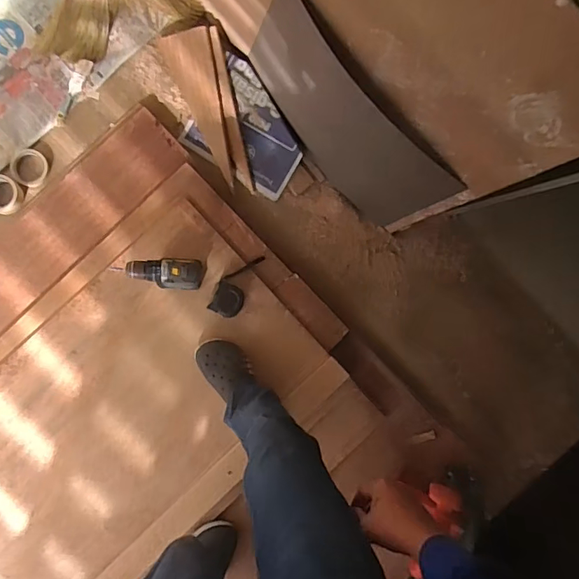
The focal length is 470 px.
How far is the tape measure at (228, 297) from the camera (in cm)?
121.8
